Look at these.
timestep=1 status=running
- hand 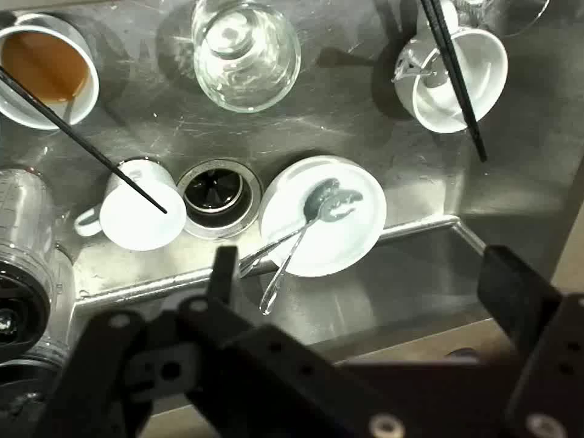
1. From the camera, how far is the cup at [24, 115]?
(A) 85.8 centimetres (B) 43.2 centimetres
(B)
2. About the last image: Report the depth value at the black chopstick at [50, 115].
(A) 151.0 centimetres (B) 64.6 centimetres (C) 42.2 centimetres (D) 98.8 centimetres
(C)
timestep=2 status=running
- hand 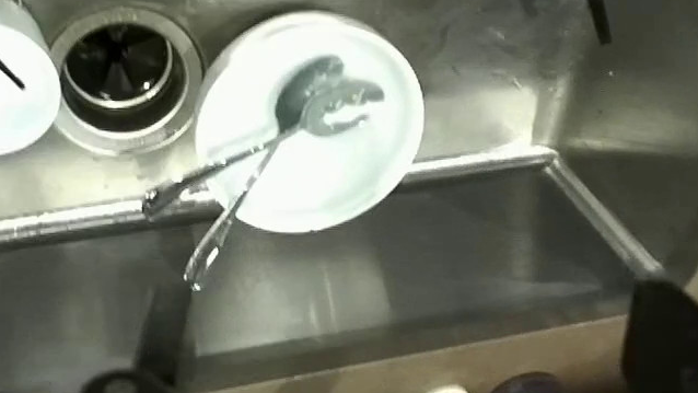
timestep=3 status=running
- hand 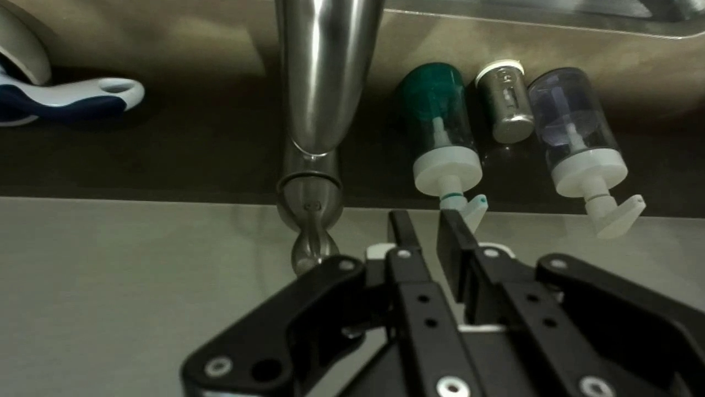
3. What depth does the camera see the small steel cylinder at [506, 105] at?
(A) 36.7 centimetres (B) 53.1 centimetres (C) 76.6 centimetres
(A)
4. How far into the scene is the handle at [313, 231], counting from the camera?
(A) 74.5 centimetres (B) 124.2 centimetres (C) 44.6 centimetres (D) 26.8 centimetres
(D)
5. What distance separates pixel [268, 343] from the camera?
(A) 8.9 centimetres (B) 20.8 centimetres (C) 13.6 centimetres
(A)
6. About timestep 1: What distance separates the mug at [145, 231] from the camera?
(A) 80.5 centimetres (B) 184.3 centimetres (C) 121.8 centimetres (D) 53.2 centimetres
(D)
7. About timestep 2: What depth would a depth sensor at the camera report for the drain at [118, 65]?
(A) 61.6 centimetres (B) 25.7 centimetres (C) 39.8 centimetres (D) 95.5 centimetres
(A)
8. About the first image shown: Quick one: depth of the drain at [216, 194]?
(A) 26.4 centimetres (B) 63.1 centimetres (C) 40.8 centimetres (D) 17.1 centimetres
(B)
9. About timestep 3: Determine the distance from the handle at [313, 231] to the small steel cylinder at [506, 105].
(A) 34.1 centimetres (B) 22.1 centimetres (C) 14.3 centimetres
(B)
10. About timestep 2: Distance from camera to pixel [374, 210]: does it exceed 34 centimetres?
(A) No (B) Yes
(B)
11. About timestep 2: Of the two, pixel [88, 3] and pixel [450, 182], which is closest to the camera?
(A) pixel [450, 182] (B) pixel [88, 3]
(B)
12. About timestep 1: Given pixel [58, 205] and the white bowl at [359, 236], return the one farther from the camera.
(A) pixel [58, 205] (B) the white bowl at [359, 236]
(B)
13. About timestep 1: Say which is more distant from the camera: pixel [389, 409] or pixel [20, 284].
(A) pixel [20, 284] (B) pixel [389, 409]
(A)
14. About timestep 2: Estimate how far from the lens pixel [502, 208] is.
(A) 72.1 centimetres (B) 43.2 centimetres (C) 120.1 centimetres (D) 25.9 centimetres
(A)
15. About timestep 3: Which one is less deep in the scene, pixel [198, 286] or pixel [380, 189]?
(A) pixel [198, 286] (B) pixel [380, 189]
(A)
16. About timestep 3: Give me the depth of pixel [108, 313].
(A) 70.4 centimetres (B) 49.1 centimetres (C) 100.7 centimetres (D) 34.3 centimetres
(D)
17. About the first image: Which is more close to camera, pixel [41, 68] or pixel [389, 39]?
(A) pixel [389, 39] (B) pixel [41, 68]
(B)
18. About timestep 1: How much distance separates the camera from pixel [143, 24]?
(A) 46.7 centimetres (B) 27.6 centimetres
(A)
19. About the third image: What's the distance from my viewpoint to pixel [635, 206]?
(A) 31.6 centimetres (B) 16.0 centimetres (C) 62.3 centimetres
(A)
